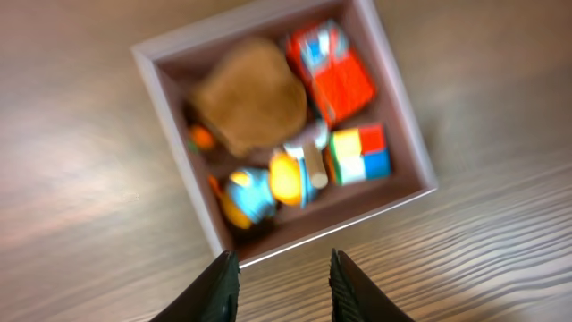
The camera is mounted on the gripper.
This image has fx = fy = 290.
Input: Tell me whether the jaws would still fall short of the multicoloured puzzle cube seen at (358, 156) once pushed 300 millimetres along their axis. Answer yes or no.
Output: no
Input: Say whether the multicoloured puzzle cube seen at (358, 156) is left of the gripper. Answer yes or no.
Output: no
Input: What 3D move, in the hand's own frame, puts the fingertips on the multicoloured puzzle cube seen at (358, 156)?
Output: right: 63 millimetres, then down: 35 millimetres, then forward: 159 millimetres
